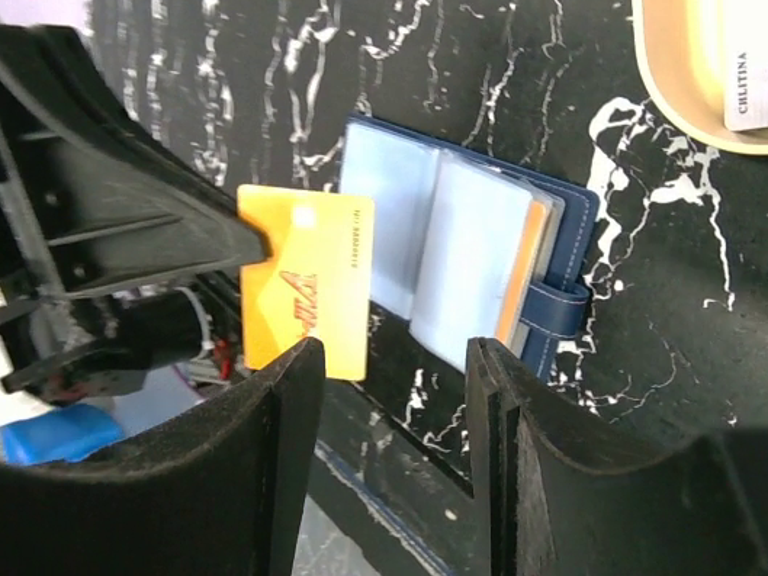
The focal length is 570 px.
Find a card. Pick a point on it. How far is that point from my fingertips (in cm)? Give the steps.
Where the fingertips would meet: at (393, 347), depth ≈ 14.9 cm
Card: at (309, 292), depth ≈ 23.9 cm
Forward = object depth − fingertip depth = 23.9 − 14.9 = 9.0 cm
Right of the fingertips ≈ -4.0 cm
Down from the fingertips ≈ -1.3 cm
Distance = √(forward² + right² + down²) = √(9.0² + (-4.0)² + (-1.3)²) = 9.9 cm
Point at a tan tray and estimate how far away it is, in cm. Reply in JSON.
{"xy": [677, 2], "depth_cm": 17.7}
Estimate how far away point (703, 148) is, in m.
0.203
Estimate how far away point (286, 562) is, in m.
0.105
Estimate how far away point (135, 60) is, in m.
0.505
